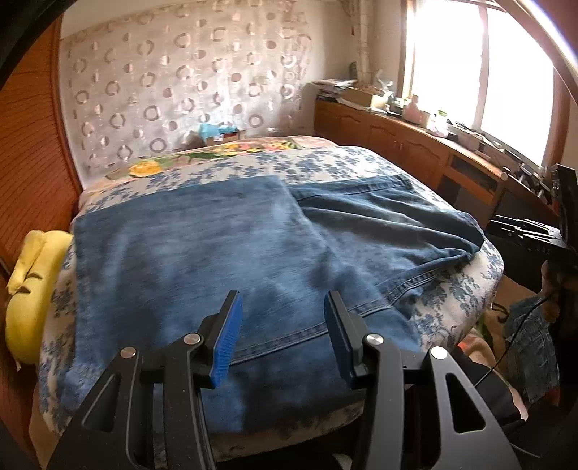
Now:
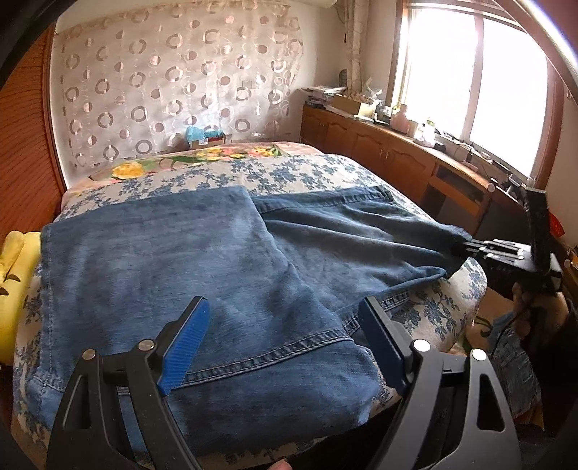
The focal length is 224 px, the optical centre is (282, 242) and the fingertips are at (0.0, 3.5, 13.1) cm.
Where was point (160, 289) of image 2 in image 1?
[210, 270]
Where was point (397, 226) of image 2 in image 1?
[419, 213]
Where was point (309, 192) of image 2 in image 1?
[337, 181]
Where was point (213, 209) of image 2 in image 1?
[252, 197]
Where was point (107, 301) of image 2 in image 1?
[154, 285]
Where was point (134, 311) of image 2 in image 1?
[185, 292]
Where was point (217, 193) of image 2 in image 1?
[255, 182]
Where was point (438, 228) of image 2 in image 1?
[457, 214]
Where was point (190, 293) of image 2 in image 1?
[240, 274]
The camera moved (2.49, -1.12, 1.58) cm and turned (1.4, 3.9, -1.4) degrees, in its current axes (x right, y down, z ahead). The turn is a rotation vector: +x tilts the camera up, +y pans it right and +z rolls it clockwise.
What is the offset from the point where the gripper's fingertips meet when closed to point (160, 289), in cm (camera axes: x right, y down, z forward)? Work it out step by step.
Same point in image 1: (210, 270)
Lens distortion: too large to triangulate
Estimated depth ≈ 15.5 cm
Right of the camera ≈ -9.7 cm
Down from the camera ≈ 3.6 cm
Offset = (right, down, depth) - fingertips = (-9.7, 3.6, 15.5) - (0.0, 3.5, 13.1) = (-9.7, 0.1, 2.4) cm
If I closed now, would that point be between the fingertips? no
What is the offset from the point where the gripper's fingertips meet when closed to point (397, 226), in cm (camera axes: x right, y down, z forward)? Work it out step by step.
Same point in image 1: (419, 213)
Lens distortion: too large to triangulate
Estimated depth ≈ 29.5 cm
Right of the camera ≈ 16.6 cm
Down from the camera ≈ -2.3 cm
Offset = (right, down, depth) - fingertips = (16.6, -2.3, 29.5) - (0.0, 3.5, 13.1) = (16.6, -5.8, 16.4) cm
If I closed now, would that point be between the fingertips? no
